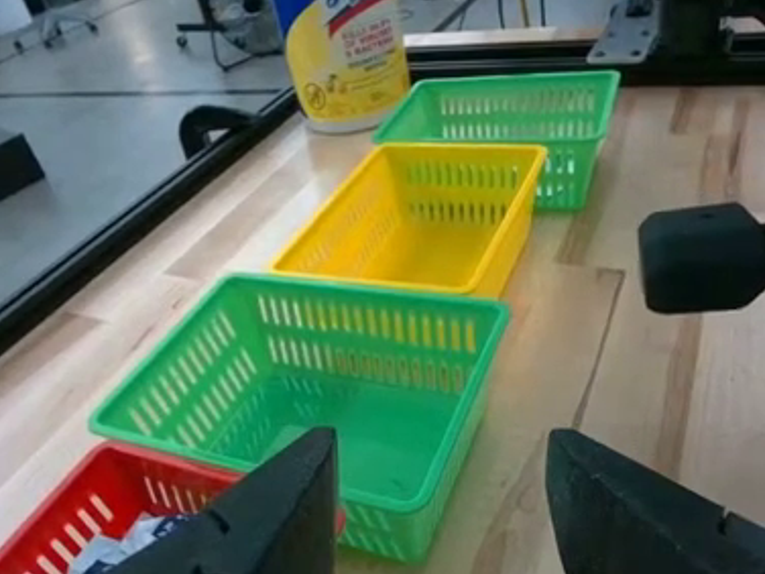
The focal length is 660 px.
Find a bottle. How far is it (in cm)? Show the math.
Location: (334, 1)
Edges: (285, 53), (400, 34)
Size in pixels = sqrt((400 - 285)^2 + (53 - 34)^2) = 117 px
Real size ≈ 10.2 cm
Distance from the camera = focal length * real size / size in pixels = 660 * 10.2 / 117 = 57.5 cm
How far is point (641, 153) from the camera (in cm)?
48.3
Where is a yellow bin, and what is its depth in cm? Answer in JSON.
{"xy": [422, 224], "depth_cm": 44.6}
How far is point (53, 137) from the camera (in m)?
3.400
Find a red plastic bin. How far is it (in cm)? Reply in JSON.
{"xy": [127, 483], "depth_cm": 26.2}
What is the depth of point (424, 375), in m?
0.320
